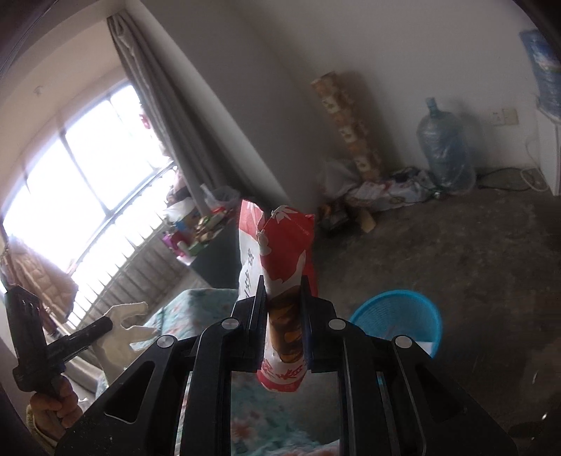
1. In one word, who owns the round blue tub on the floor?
Unknown
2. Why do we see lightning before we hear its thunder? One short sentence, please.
Light travels much faster than sound.
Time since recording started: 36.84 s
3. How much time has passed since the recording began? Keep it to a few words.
36.84 seconds
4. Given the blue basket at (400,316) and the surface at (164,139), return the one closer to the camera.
the blue basket at (400,316)
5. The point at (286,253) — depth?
0.10m
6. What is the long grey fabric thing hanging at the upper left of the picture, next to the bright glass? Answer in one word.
Curtain
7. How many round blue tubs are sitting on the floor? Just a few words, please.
One blue tub
